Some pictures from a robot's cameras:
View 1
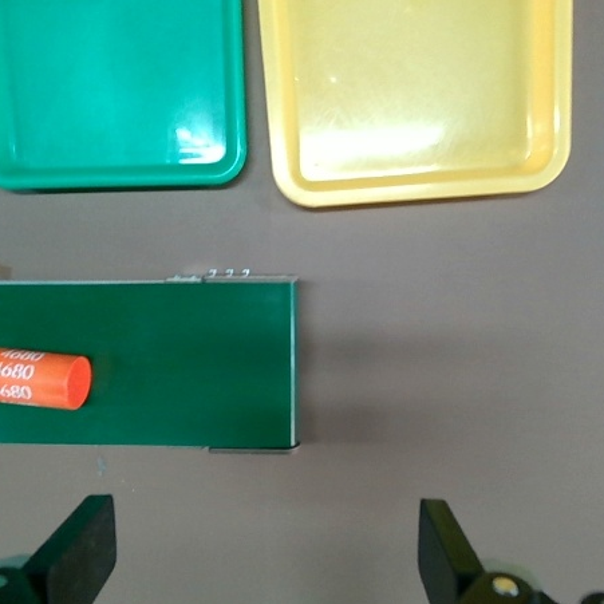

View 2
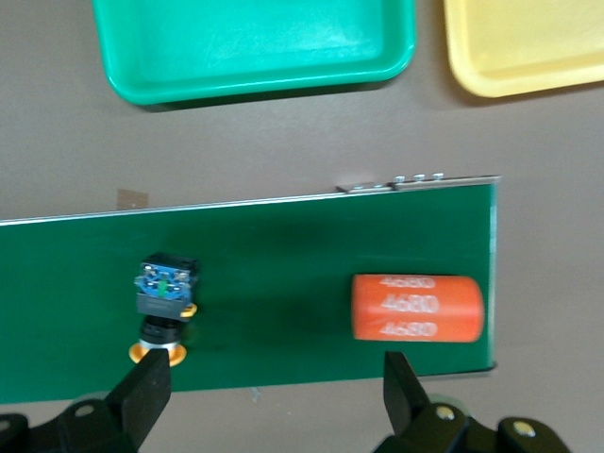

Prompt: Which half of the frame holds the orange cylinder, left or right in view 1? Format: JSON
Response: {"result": "left"}

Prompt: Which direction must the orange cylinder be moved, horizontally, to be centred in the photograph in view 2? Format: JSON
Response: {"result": "left"}

